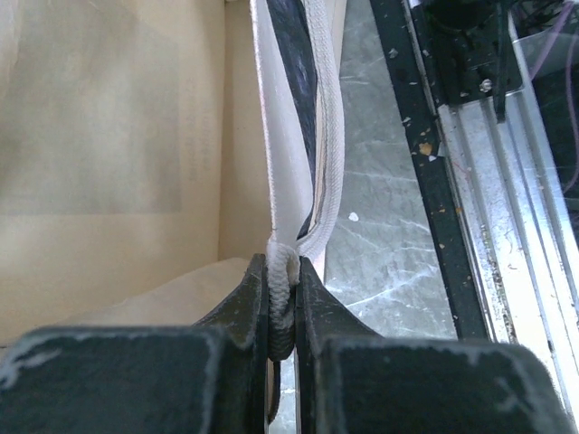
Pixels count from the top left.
### From the camera, how far is the surface at (x=153, y=399) (mm)? Answer in JSON.
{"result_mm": 32}

### Looking at this photo, what's the depth of the surface at (x=538, y=75) (mm)? Answer in JSON.
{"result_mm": 349}

### What distance separates the surface at (x=521, y=306) from the camera (mm)? Answer in JSON.
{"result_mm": 342}

### How far is the surface at (x=153, y=399) located from the surface at (x=90, y=159) (mm)? Answer in JSON.
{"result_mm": 265}

